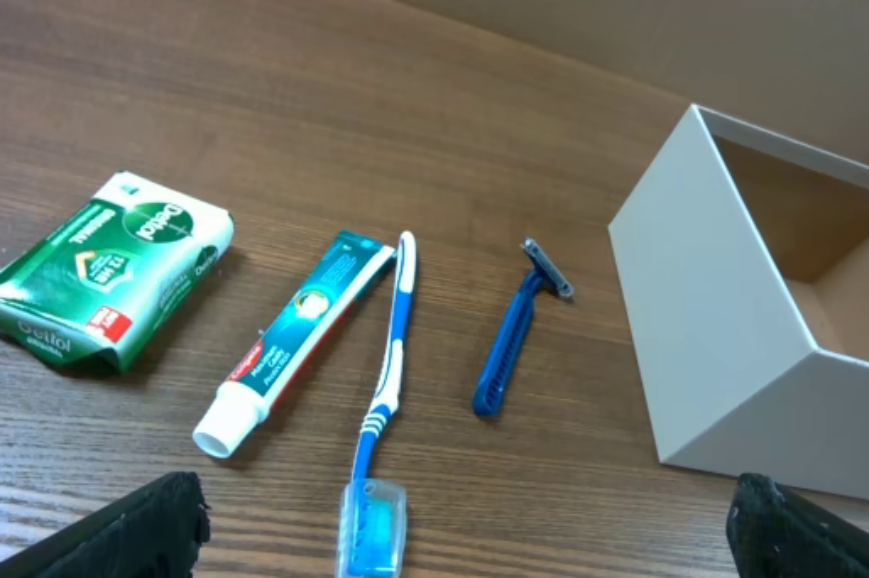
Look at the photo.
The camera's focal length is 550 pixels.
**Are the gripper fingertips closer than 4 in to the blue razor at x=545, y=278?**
no

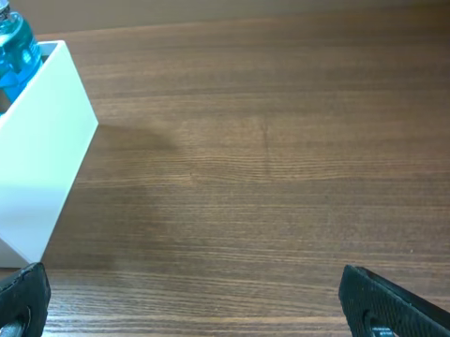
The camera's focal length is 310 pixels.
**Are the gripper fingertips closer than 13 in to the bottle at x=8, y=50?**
yes

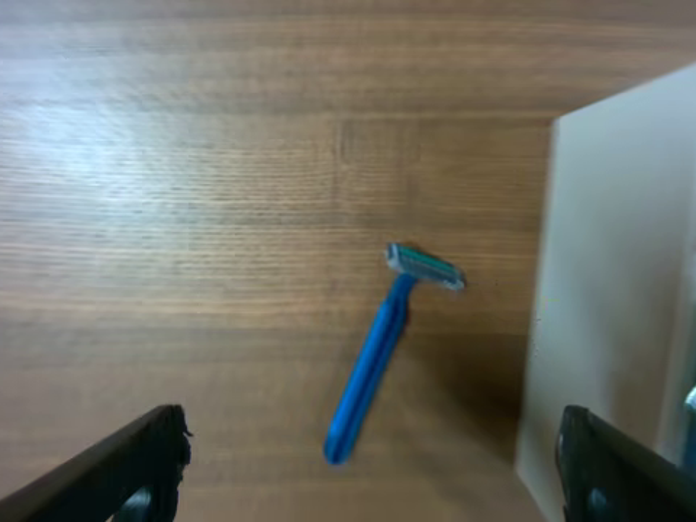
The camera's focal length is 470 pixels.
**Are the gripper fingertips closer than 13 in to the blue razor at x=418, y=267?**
yes

